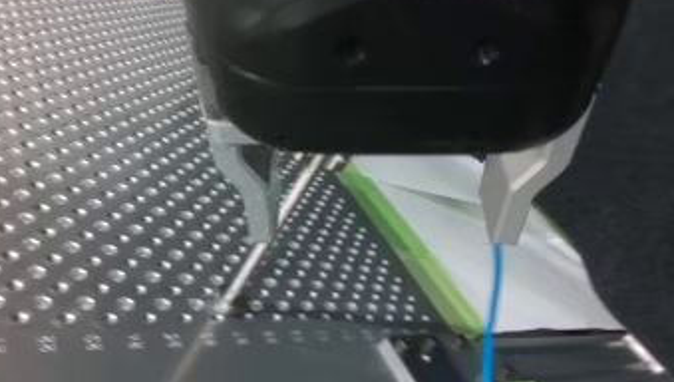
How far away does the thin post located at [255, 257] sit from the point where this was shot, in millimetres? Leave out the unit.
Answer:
329
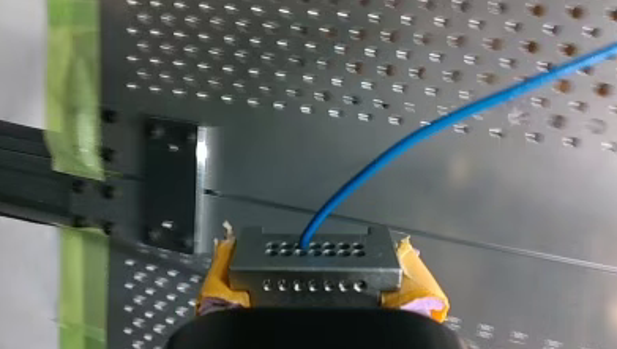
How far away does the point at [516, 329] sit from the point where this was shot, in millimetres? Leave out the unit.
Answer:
296
